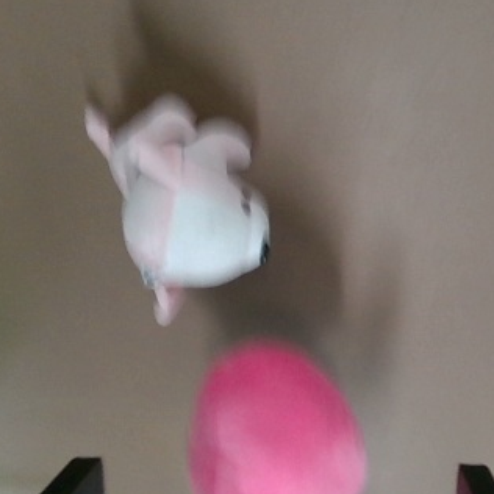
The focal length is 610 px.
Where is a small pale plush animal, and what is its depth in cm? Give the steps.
Location: (194, 219)
Edge pixels: (122, 218), (237, 178)
Size in the image = √((237 - 122)² + (218 - 178)²) = 122 px
Actual size ≈ 9.5 cm
Distance = focal length · actual size / size in the image = 610 · 9.5 / 122 = 47.5 cm
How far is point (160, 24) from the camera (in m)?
0.483
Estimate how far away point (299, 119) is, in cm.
53.0
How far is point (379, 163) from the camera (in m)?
0.556
